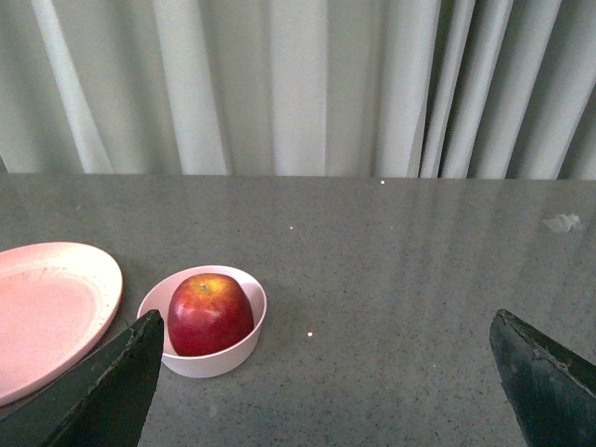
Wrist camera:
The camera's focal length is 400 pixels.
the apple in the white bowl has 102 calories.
Operator: Between the small whitish scrap at [562, 223] and the apple at [210, 314], how far is it?
Robot: ~55.3 centimeters
Operator: How far is it from the spot at [35, 318] over to pixel [32, 377]?
Robot: ~10.2 centimeters
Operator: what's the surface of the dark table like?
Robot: it's grey with fine speckles all over and a few small white specks.
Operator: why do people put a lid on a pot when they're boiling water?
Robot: it keeps the heat in so the water boils faster.
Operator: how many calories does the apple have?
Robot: the apple has 102 calories.
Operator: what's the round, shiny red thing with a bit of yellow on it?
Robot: an apple
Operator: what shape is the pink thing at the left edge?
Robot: it looks oval, though part of it is cut off by the edge of the photo.
